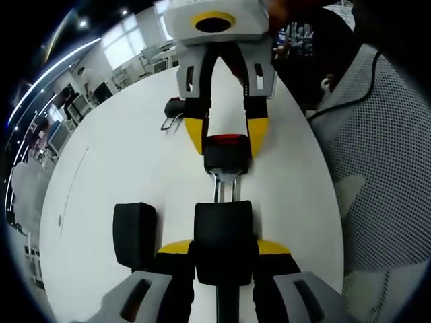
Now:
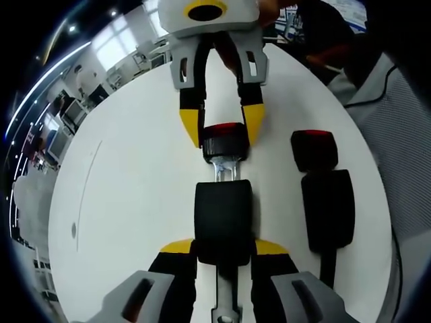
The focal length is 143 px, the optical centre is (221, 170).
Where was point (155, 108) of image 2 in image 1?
[127, 119]
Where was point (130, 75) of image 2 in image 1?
[136, 76]
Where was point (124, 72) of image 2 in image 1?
[130, 73]
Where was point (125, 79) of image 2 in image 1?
[130, 80]
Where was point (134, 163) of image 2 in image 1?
[101, 167]
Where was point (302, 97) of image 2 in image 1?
hidden
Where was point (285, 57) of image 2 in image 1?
hidden
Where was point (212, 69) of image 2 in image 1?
hidden
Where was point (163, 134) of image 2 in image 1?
[123, 145]
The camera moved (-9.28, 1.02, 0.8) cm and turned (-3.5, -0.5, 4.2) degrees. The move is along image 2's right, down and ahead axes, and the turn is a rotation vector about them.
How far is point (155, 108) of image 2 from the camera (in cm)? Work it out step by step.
Same point in image 1: (127, 119)
Lens distortion: too large to triangulate
Depth by eye ~ 25.7 cm
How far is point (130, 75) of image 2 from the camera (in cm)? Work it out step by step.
Same point in image 1: (136, 76)
Lens distortion: too large to triangulate
Depth by eye ~ 282.9 cm
